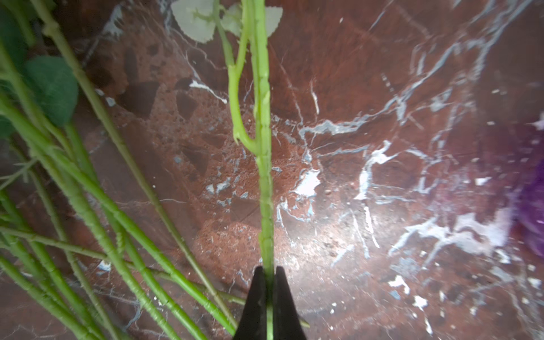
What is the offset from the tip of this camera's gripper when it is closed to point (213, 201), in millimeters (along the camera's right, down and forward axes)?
(-42, -29, 47)

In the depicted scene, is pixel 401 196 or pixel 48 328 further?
pixel 48 328

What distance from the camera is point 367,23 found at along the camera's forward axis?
4.68 inches

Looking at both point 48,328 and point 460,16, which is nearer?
point 460,16

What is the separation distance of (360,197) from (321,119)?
0.06m

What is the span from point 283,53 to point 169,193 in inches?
4.78

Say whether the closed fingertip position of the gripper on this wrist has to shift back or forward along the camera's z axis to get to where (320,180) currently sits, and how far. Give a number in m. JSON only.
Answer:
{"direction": "forward", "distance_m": 0.041}

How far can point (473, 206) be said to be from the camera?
0.13 meters

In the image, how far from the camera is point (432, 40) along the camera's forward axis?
0.390 feet

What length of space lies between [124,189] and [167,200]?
0.03m

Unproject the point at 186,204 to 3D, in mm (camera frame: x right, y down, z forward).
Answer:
(-63, 25, 142)

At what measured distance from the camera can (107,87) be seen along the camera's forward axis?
131 mm

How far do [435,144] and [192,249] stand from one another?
0.19 meters

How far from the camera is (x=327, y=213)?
13.9 centimetres

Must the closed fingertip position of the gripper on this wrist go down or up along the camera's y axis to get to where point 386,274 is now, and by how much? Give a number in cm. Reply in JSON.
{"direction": "down", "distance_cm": 2.4}

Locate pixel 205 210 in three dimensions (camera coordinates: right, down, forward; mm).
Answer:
(-49, 28, 142)

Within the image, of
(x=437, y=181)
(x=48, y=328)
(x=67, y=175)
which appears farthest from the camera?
(x=48, y=328)

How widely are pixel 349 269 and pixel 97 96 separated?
8.54 inches

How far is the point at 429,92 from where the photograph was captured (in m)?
0.12

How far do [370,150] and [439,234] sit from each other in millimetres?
78

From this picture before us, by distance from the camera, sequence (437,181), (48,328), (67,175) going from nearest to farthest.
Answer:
(67,175) < (437,181) < (48,328)

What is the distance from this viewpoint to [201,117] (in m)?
0.13

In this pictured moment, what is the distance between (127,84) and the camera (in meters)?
0.13

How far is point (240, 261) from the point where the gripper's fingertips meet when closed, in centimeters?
6.0

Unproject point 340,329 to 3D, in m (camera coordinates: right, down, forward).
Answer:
(0.056, 0.121, 0.154)

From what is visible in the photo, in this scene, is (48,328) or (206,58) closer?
(206,58)

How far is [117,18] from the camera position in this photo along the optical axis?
0.12 metres
